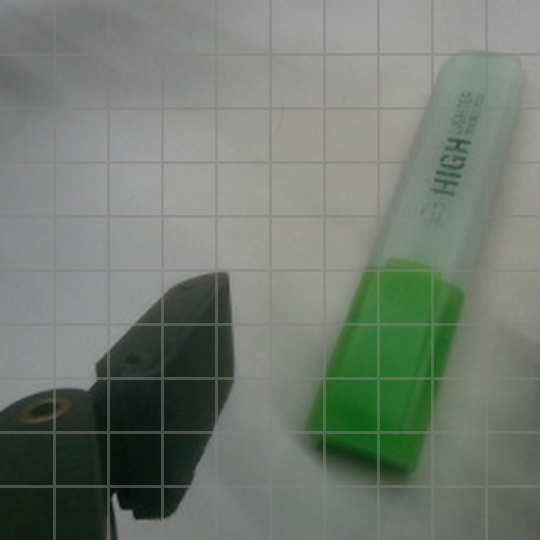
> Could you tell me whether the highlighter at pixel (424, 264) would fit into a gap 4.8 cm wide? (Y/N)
Y
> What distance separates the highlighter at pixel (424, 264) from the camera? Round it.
Approximately 11 cm
